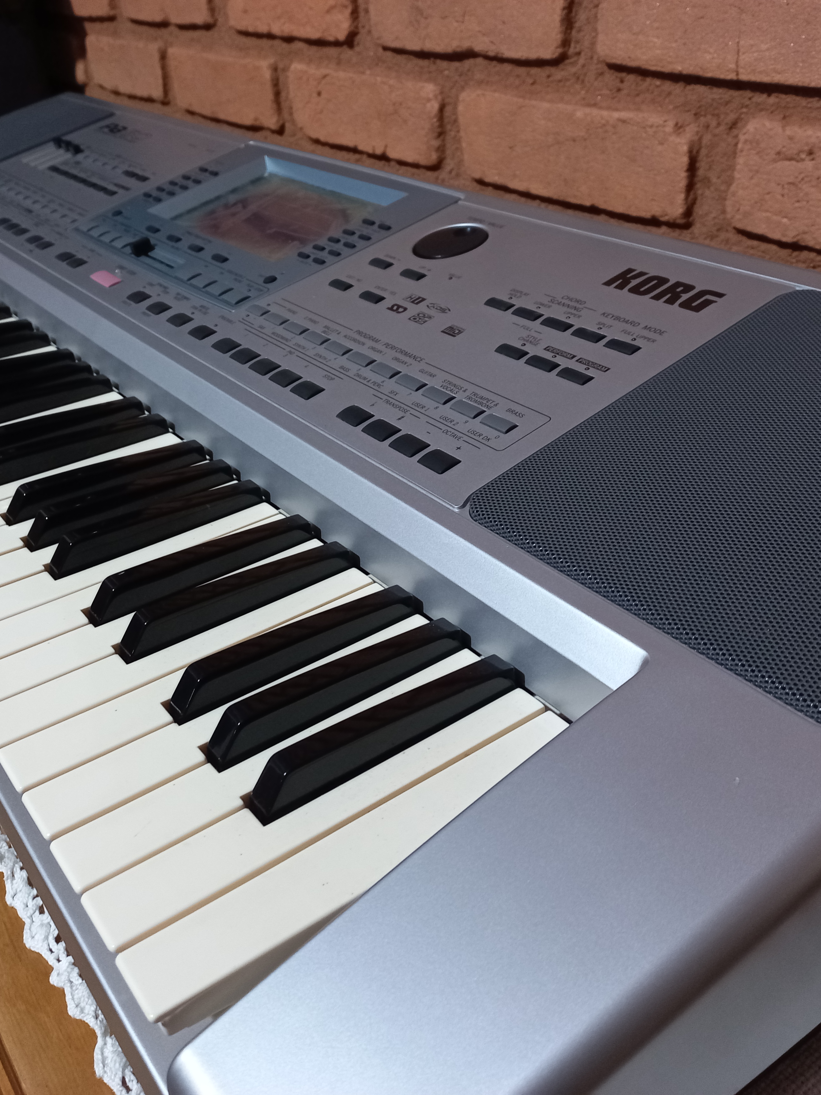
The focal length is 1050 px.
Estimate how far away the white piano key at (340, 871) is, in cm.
29.2
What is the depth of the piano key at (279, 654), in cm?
36.0
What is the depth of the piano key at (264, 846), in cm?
30.9
